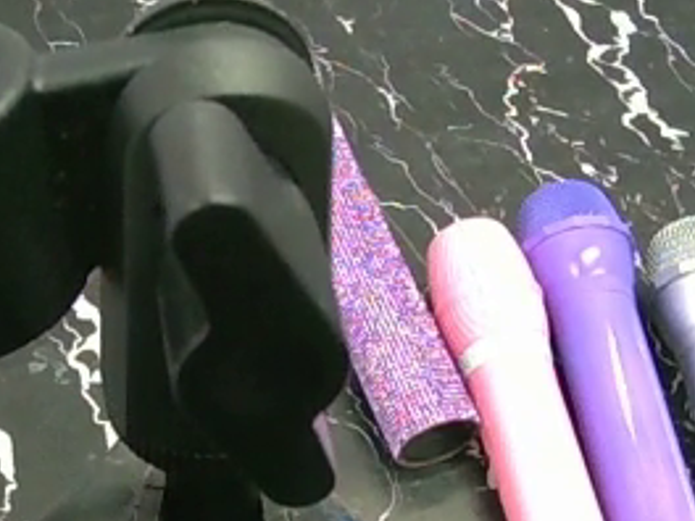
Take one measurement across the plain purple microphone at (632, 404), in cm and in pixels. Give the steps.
True span ≈ 3.4 cm
Opposite edges: (577, 421), (663, 395)
Apparent span = √((663 - 577)² + (421 - 395)²) = 90 px
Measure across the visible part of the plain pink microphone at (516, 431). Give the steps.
True span ≈ 3.4 cm
Opposite edges: (483, 442), (568, 414)
Apparent span = √((568 - 483)² + (442 - 414)²) = 89 px
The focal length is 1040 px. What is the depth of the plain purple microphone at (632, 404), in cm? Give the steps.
Depth = focal length × true span / apparent span = 1040 × 3.4 / 90 = 39.3 cm
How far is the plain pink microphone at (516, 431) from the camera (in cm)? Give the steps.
Depth = focal length × true span / apparent span = 1040 × 3.4 / 89 = 39.7 cm
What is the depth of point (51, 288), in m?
0.084
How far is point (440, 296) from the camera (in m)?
0.425
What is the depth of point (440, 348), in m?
0.410
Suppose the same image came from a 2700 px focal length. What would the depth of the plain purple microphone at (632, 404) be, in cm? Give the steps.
Depth = focal length × true span / apparent span = 2700 × 3.4 / 90 = 102.0 cm
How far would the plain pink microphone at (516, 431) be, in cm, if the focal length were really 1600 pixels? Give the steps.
Depth = focal length × true span / apparent span = 1600 × 3.4 / 89 = 61.1 cm
